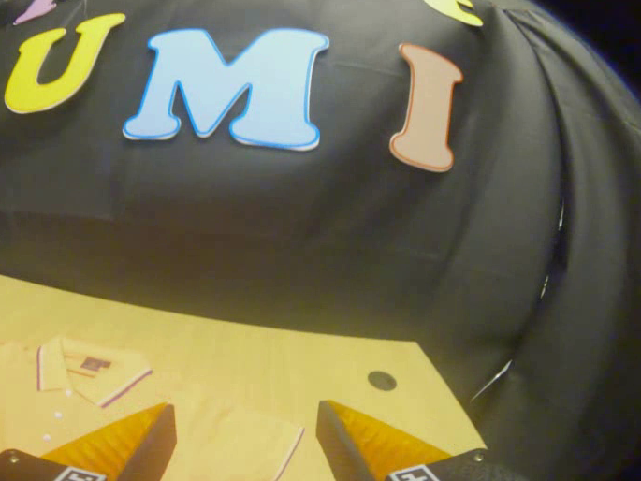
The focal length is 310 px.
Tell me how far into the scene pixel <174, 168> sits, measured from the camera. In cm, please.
I'd say 45.1 centimeters.
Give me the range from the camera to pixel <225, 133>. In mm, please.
Approximately 459 millimeters.
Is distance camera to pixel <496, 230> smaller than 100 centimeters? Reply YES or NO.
YES.
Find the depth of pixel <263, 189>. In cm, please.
Its depth is about 48.6 centimeters.
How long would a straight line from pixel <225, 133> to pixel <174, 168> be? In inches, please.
roughly 4.4 inches
